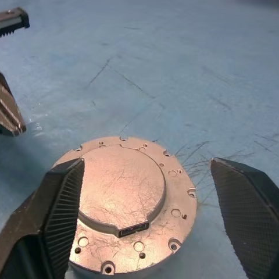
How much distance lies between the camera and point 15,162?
198 mm

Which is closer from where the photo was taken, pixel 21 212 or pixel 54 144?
pixel 21 212

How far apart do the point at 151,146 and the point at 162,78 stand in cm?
14.4

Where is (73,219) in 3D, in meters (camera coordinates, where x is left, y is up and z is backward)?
(0.024, -0.030, -0.082)

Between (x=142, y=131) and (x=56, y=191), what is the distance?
16.5cm

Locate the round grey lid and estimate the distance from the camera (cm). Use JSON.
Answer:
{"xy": [122, 185], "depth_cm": 13.9}

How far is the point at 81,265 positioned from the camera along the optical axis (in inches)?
4.45

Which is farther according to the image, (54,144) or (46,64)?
(46,64)

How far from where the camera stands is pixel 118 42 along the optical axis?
0.347 m

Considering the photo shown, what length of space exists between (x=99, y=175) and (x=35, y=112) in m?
0.142

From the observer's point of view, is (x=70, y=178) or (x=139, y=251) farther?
(x=139, y=251)

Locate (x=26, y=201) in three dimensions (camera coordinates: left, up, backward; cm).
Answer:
(3.5, -1.9, -6.8)

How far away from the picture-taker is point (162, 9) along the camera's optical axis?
429 mm

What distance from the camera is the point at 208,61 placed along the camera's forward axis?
314 mm

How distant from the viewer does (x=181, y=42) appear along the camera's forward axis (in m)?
0.347

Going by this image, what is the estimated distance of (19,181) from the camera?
0.186 m

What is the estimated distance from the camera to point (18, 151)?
206 mm

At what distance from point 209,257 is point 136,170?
0.075 meters
